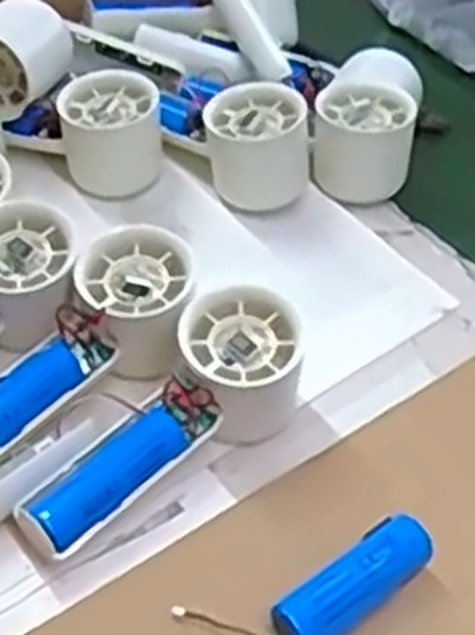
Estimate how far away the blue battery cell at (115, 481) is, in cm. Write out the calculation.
Edges: (32, 541), (178, 422)
Actual span ≈ 8.2 cm
Span in the image = √((178 − 32)² + (541 − 422)²) = 188 px
Focal length ≈ 1060 px
Distance = focal length × actual span / span in the image = 1060 × 8.2 / 188 = 46.2 cm
